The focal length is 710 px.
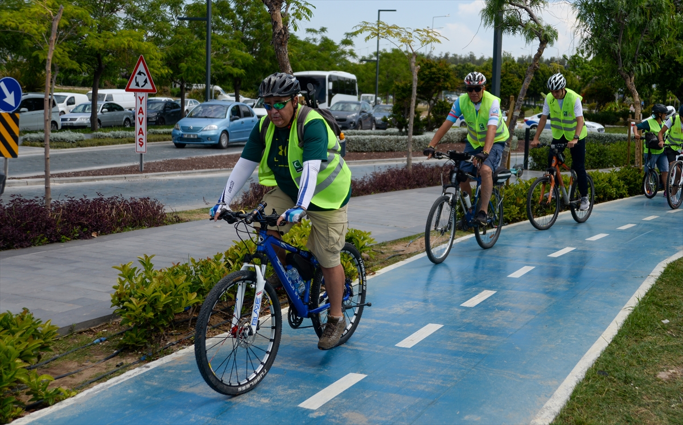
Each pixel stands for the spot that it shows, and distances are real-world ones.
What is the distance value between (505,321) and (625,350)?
1.02 m

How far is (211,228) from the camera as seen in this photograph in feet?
30.5

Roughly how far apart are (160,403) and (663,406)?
281 centimetres

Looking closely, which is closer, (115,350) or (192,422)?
(192,422)

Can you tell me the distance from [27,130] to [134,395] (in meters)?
28.1

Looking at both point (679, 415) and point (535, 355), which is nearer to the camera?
point (679, 415)

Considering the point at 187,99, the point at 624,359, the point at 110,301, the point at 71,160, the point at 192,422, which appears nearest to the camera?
the point at 192,422

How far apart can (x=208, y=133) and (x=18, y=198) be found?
618 inches

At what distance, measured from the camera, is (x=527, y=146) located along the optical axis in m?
21.1

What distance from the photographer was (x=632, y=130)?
52.3 feet

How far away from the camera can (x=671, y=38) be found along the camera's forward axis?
54.2ft

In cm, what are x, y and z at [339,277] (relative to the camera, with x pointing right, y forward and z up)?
(-1, 464, -42)

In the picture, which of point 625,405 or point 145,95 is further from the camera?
point 145,95

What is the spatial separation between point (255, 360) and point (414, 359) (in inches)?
43.9

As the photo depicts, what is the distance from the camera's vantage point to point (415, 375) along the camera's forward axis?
4473 mm

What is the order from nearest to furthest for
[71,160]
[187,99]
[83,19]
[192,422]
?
[192,422] → [71,160] → [83,19] → [187,99]

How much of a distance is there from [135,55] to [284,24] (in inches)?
841

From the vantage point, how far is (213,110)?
25.7m

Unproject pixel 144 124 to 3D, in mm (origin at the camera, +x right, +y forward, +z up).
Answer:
(-4187, 15164, 1866)

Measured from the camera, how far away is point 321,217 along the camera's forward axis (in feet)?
14.8

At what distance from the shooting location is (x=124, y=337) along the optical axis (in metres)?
4.86

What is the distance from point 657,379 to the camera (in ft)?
14.3

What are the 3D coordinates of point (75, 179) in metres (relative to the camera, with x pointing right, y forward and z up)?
(-5.61, 15.01, 0.70)
